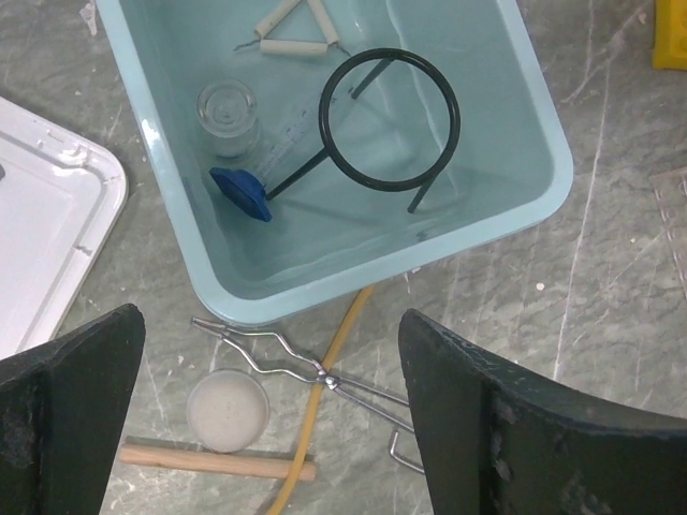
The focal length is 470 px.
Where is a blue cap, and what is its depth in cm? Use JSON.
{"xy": [240, 185], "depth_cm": 32.7}
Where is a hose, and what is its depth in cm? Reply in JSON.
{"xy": [338, 337], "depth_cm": 37.6}
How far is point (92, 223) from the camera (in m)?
0.360
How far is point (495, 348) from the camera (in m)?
0.391
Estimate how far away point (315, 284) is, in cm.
23.3
